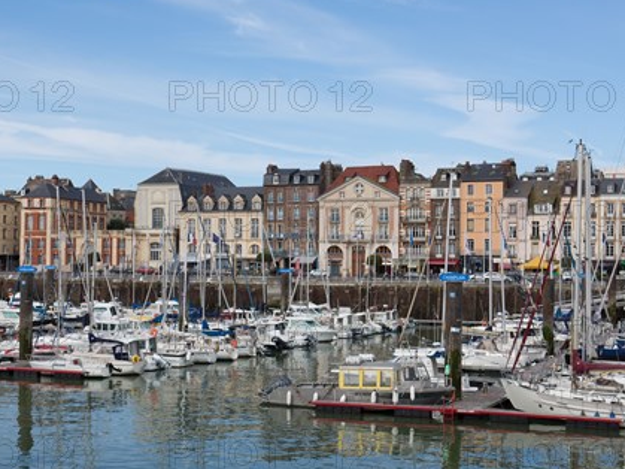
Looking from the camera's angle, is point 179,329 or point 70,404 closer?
point 70,404

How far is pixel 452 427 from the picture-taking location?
114 feet

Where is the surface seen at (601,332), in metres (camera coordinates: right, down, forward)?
(15.90, 5.37, 52.04)

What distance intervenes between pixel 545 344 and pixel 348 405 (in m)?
21.9

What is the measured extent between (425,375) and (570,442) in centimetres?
810

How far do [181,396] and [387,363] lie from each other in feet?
33.0

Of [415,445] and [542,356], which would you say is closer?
[415,445]

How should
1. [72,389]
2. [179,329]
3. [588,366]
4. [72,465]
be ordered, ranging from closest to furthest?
[72,465], [588,366], [72,389], [179,329]

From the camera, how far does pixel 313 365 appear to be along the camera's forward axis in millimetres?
55963

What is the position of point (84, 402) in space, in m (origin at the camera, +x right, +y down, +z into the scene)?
(-9.86, 7.25, 40.90)

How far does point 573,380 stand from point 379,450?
28.8 ft

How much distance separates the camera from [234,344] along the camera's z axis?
5741 cm

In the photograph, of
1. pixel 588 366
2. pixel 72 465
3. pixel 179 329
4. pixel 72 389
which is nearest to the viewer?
pixel 72 465

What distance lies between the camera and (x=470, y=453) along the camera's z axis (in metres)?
31.1

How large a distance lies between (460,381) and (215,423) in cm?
986

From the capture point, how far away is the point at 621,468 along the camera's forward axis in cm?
2907

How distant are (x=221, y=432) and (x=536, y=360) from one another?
2163 cm

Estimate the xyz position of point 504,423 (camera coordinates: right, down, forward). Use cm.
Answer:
(715, 702, 3514)

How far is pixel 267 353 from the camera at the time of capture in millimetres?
60724

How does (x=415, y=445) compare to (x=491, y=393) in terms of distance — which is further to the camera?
(x=491, y=393)

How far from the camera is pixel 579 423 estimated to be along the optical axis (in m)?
34.1

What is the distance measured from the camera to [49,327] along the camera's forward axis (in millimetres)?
71030

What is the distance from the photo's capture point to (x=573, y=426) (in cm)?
3420
